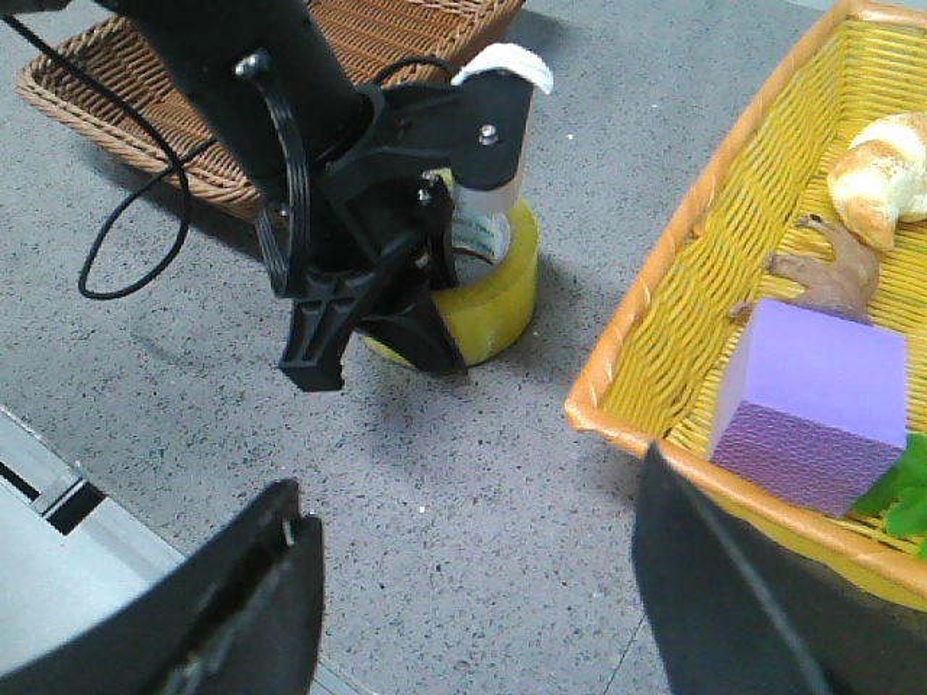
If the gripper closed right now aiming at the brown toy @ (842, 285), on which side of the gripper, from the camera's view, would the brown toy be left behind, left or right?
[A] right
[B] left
[A]
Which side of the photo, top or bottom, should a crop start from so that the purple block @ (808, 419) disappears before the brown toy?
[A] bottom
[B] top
[A]
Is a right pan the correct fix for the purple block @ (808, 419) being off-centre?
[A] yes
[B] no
[A]
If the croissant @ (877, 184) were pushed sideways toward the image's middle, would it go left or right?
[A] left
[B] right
[A]
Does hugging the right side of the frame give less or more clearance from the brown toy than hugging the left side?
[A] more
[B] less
[B]
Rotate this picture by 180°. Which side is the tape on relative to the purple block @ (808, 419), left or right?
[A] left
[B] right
[B]
